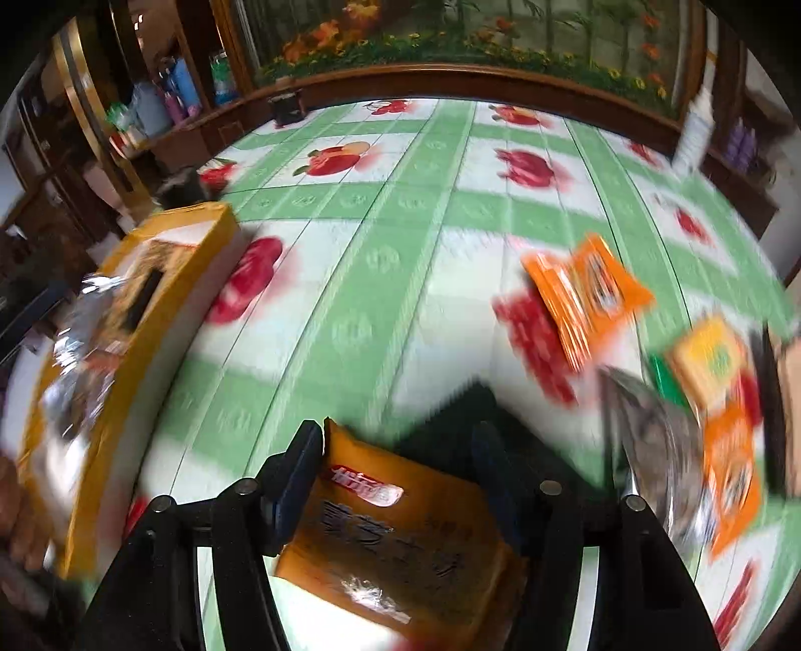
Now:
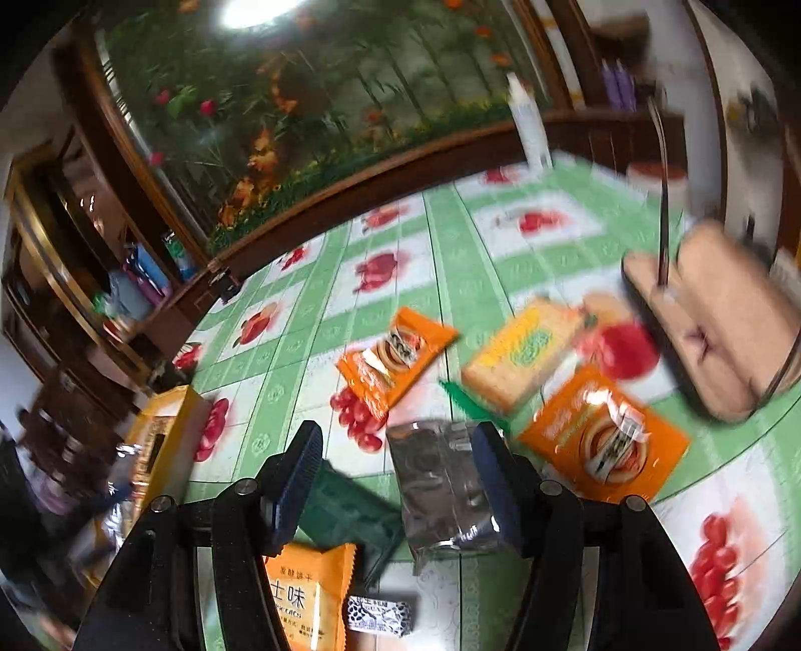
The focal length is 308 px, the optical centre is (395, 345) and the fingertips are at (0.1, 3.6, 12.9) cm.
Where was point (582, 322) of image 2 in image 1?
[743, 360]
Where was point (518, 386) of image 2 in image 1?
[710, 395]
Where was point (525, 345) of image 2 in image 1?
[716, 357]
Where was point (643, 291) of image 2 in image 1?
[776, 364]
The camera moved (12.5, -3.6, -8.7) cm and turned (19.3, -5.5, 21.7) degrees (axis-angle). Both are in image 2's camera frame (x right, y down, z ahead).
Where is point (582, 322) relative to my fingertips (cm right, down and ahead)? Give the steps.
Same point in image 1: (743, 360)
Lens distortion: too large to triangulate
Depth by eye ≈ 17.5 cm
Right of the camera ≈ 12.3 cm
Down from the camera ≈ -1.5 cm
From the fingertips = (right, down, depth) − fingertips = (12.3, -1.5, 17.5) − (0.1, 3.6, 12.9) = (12.2, -5.1, 4.6) cm
Between the fingers? no
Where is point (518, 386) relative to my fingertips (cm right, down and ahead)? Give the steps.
Same point in image 1: (710, 395)
Lens distortion: too large to triangulate
Depth by eye ≈ 16.9 cm
Right of the camera ≈ 7.2 cm
Down from the camera ≈ 2.4 cm
From the fingertips = (right, down, depth) − fingertips = (7.2, 2.4, 16.9) − (0.1, 3.6, 12.9) = (7.1, -1.2, 4.0) cm
Between the fingers? no
